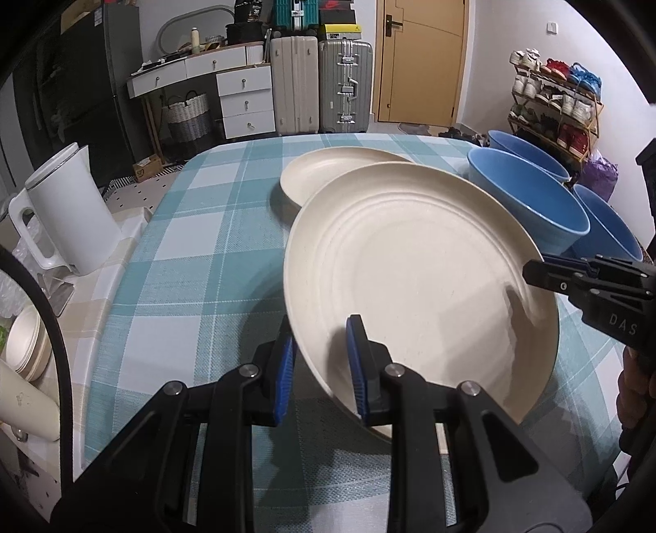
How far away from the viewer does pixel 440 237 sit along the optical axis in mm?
193

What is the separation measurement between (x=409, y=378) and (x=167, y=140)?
265.9 centimetres

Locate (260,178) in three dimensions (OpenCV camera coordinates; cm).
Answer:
(-9.6, -12.3, 38.0)

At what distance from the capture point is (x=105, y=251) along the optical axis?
0.377 meters

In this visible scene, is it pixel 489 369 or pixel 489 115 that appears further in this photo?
pixel 489 115

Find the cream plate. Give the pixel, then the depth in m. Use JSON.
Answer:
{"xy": [418, 283], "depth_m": 0.170}

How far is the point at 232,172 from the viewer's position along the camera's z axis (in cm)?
40.0

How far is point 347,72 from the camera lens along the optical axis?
151.5 cm

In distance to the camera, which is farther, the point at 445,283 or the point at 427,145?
the point at 427,145

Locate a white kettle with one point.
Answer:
(70,213)

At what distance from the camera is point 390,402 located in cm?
6.6

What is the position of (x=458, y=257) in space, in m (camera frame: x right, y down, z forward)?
(0.114, 0.002, 0.184)

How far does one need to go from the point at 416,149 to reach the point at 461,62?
3.084m

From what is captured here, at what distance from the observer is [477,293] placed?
168mm

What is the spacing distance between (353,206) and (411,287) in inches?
2.99

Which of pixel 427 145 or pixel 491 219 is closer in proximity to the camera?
pixel 491 219

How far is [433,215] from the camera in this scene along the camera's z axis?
0.666 ft

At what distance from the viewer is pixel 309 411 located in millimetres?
148

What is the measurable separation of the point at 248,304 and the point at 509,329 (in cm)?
22.2
